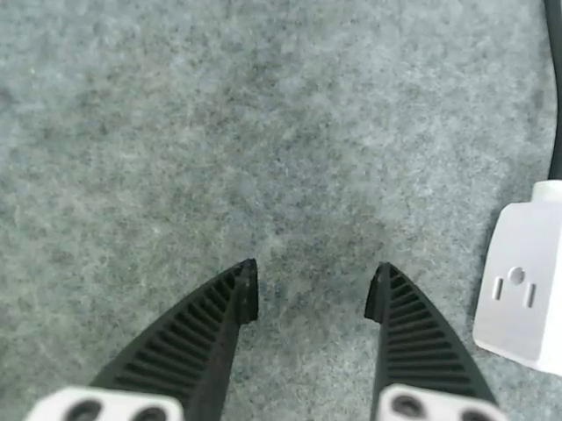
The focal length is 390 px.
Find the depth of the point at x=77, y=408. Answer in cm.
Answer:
7.0 centimeters
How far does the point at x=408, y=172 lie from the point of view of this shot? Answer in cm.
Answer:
13.8 centimeters
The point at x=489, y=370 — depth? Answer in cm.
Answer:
13.9 centimeters
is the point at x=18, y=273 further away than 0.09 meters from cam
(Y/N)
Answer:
Y
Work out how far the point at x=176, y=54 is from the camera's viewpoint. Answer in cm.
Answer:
12.9 centimeters
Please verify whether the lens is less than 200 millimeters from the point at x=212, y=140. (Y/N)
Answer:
Y
